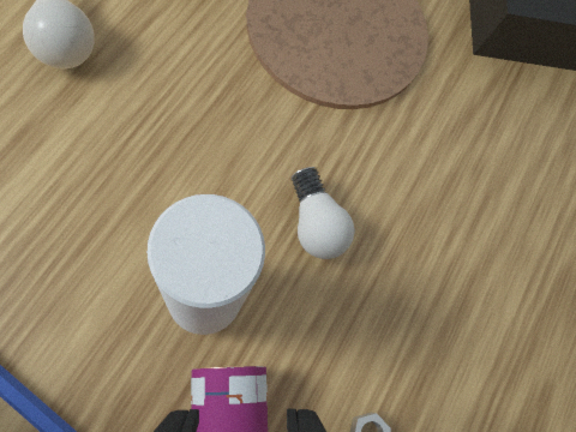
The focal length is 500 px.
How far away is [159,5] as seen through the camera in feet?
0.761

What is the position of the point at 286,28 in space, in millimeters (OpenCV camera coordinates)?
(-1, -88, 235)

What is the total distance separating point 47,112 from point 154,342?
0.346ft

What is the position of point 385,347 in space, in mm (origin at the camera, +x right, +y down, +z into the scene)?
(39, 52, 200)

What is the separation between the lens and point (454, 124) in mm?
239

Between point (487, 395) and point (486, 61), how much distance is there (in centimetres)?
15.9

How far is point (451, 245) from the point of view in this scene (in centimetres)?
21.9

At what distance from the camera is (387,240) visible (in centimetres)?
21.5

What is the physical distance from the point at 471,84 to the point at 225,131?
0.408ft

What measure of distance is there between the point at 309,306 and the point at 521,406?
0.094m

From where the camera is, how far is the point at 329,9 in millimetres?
242

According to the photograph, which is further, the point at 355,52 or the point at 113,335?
the point at 355,52

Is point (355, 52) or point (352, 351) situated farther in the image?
point (355, 52)

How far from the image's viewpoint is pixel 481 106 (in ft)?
0.802

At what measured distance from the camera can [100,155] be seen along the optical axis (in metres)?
0.205

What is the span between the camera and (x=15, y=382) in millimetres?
170

